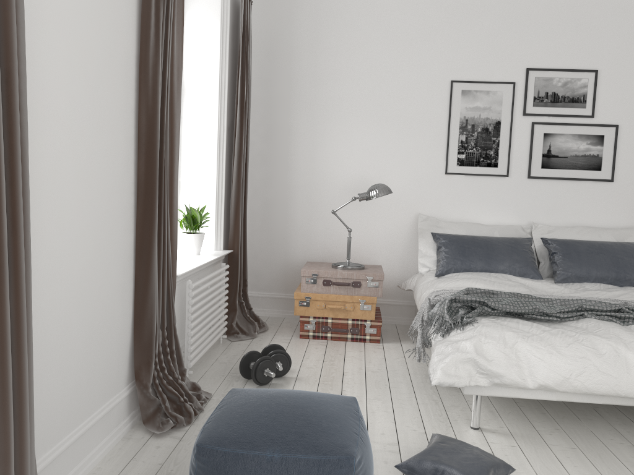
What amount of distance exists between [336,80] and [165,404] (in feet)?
10.6

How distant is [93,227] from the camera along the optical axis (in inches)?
86.3

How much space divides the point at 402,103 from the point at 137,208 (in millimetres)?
2942

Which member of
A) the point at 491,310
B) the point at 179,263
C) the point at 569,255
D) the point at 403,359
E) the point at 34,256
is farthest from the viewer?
the point at 569,255

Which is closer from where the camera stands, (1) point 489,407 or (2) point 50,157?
(2) point 50,157

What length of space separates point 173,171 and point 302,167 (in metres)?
2.21

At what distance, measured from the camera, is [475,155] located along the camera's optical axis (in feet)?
15.8

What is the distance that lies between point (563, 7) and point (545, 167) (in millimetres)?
1350

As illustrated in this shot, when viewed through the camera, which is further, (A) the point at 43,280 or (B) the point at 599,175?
(B) the point at 599,175

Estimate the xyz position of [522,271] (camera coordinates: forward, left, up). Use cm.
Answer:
(419, -156, -26)

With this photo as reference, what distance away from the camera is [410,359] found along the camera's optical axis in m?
3.91

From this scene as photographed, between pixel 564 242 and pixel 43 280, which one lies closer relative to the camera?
pixel 43 280

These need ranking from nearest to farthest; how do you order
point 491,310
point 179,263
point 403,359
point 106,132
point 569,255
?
1. point 106,132
2. point 491,310
3. point 179,263
4. point 403,359
5. point 569,255

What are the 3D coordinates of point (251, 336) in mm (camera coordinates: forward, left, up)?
(4287, 515, -776)

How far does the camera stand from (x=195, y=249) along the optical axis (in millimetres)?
3903

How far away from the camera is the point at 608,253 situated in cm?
424

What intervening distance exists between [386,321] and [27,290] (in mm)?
3768

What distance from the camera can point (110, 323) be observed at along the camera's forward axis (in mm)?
2388

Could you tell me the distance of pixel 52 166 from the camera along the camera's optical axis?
1877mm

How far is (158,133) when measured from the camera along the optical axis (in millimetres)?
2580

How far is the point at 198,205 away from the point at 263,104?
127 centimetres

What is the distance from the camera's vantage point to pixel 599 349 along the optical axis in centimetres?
264

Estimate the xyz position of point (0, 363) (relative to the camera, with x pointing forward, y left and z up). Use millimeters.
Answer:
(1378, 795, -318)
